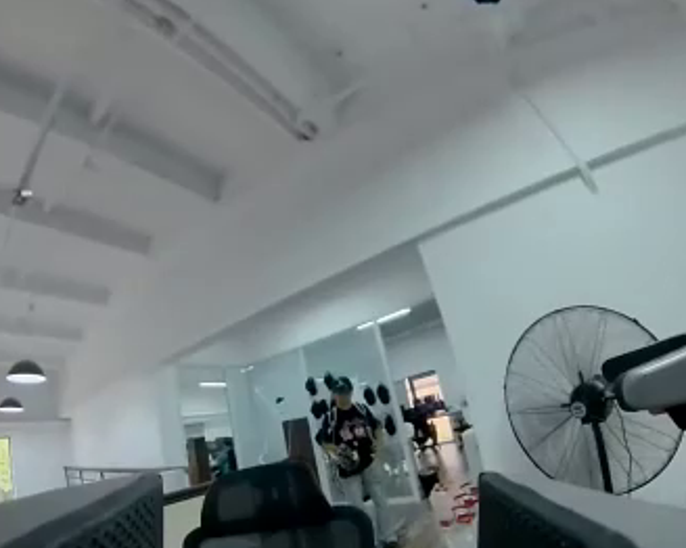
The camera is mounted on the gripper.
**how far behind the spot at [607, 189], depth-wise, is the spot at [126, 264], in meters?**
Around 2.42 metres

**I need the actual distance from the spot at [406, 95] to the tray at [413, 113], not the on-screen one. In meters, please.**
I can't find the tray in this picture.

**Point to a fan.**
[597, 402]

